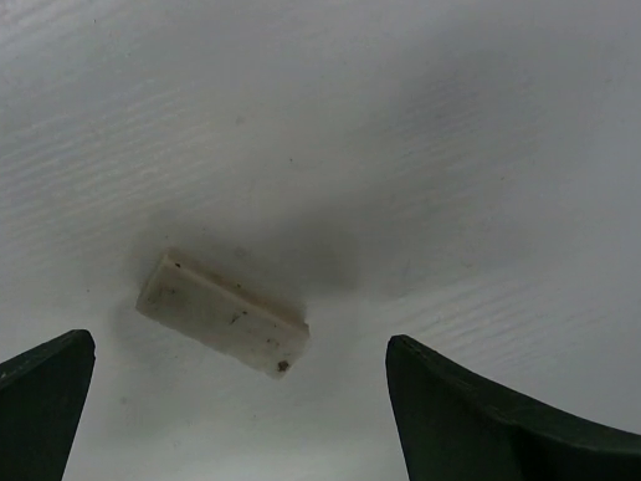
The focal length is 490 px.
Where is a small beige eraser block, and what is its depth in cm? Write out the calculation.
Position in the image: (186, 296)
Edges: (150, 277), (300, 355)
Span in pixels = sqrt((300 - 150)^2 + (355 - 277)^2) = 169 px
Physical span: about 5.5 cm
Distance = focal length * physical span / span in pixels = 490 * 5.5 / 169 = 15.9 cm
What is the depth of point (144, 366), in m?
0.169
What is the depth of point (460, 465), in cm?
9.5
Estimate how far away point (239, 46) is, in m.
0.127
